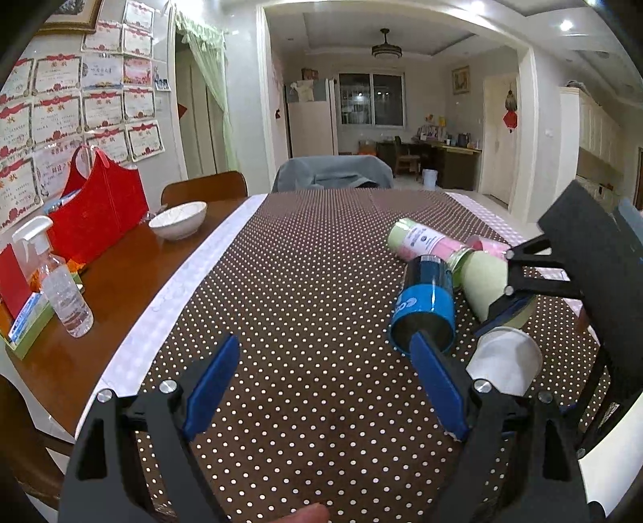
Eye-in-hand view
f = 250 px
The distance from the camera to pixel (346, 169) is 98 centimetres.
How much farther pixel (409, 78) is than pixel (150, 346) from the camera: 341 centimetres.
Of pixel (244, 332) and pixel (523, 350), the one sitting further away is pixel (244, 332).
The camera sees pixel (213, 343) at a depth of 26 centimetres.
